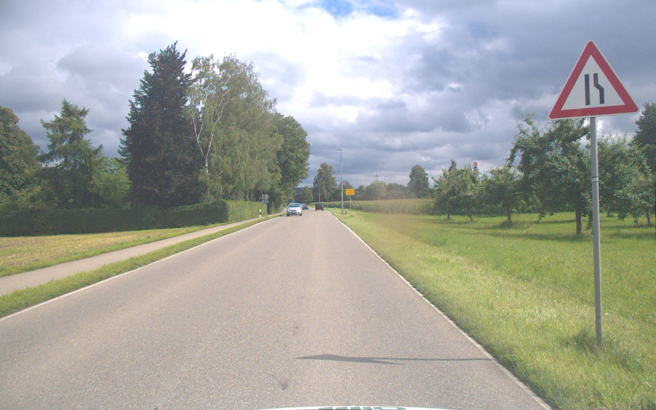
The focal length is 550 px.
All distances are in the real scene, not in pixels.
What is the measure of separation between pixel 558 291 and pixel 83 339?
7981mm

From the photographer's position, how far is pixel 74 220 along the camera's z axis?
63.6 meters

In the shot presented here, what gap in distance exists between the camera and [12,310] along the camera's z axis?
821 cm

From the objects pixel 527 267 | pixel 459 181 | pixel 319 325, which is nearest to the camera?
pixel 319 325

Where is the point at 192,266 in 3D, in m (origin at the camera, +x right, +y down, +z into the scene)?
(-3.50, 1.53, 13.69)

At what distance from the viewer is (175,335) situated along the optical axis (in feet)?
21.0

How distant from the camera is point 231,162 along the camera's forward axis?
68848 mm

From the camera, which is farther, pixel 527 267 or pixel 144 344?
pixel 527 267

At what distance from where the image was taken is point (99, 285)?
1086cm

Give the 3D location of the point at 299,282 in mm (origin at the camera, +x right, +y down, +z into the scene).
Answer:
(-644, 1486, 10619)

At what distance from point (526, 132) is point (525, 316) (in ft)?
7.61

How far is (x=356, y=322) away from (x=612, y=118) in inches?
147

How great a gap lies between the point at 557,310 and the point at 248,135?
67.4m

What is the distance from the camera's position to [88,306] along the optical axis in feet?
27.7

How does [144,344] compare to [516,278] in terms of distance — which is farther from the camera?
[516,278]

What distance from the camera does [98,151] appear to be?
71856mm

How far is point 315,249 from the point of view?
17.8 meters

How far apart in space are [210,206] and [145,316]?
5598 cm

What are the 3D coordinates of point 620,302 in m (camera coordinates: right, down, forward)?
(4.43, 1.48, 8.51)

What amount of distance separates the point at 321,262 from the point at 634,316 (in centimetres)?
779

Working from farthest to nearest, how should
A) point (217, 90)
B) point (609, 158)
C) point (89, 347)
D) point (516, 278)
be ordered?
1. point (217, 90)
2. point (609, 158)
3. point (516, 278)
4. point (89, 347)

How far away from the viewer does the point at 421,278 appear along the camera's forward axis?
10491 millimetres

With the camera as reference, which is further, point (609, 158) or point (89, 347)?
point (609, 158)
